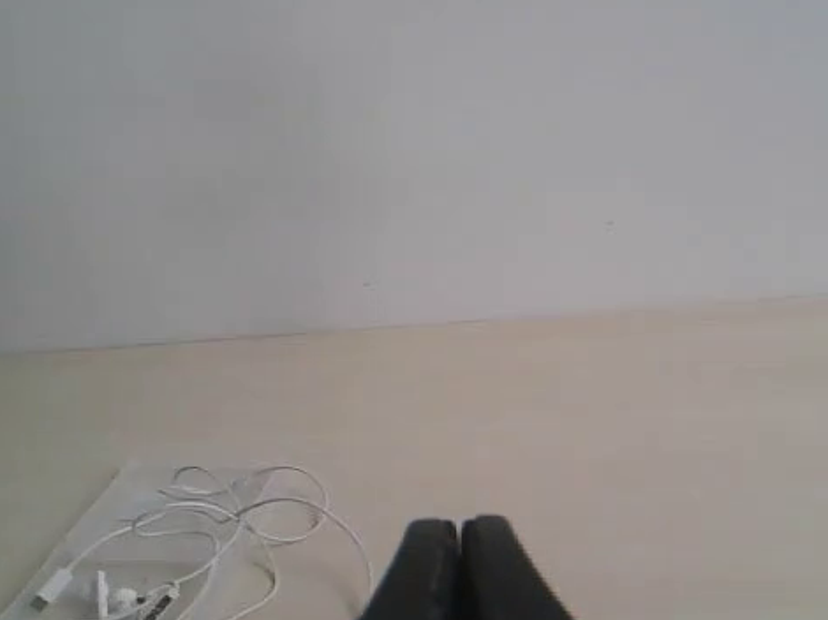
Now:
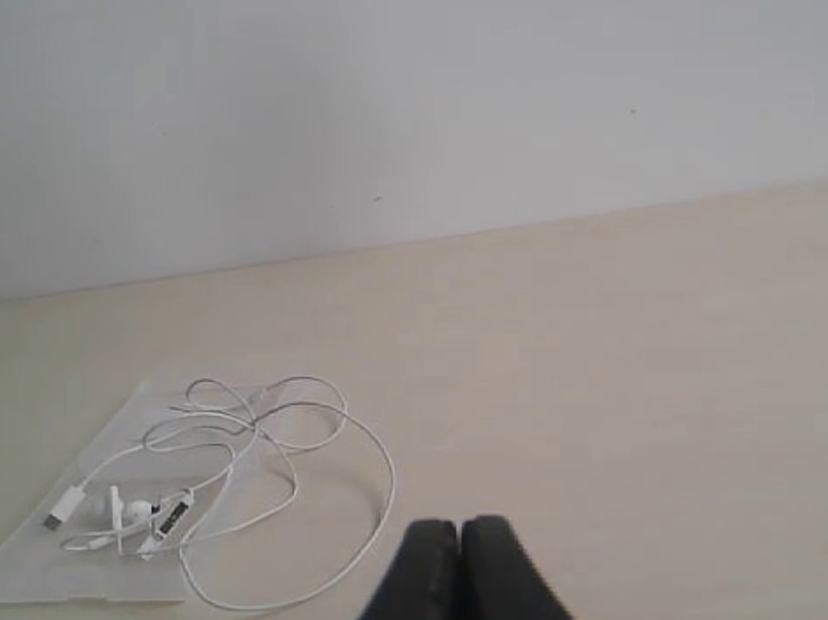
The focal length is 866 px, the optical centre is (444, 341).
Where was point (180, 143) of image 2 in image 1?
[181, 225]
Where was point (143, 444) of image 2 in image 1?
[130, 527]
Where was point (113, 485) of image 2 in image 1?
[100, 568]
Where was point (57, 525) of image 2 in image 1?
[44, 607]
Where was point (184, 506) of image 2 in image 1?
[168, 599]
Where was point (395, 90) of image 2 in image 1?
[390, 193]
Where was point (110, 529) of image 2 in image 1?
[95, 616]
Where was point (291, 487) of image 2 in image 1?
[272, 582]
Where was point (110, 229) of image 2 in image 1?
[105, 300]
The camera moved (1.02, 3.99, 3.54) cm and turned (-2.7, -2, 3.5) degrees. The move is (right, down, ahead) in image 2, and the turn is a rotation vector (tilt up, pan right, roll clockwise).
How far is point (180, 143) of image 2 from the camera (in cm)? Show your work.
Same point in image 1: (181, 225)
Lens distortion: small
Corrected for the turn = (181, 225) rotated by (2.7, 2, -3.5) degrees = (204, 200)
Parallax in y = 200 - 143 = 57 px
Pixels from centre = 200 - 341 = -141 px
Depth = (focal length × move down - pixels from centre × move ahead) / parallax = (866 × 3.99 - (-141) × 3.54) / 57 = (3455.34 - (-499.14)) / 57 = 3954.48 / 57 = 69.4 cm
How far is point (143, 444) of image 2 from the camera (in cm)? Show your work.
Same point in image 1: (130, 527)
Lens distortion: small
Corrected for the turn = (130, 527) rotated by (2.7, 2, -3.5) degrees = (177, 500)
Parallax in y = 500 - 444 = 56 px
Pixels from centre = 500 - 341 = 159 px
Depth = (focal length × move down - pixels from centre × move ahead) / parallax = (866 × 3.99 - 159 × 3.54) / 56 = (3455.34 - 562.86) / 56 = 2892.48 / 56 = 51.7 cm
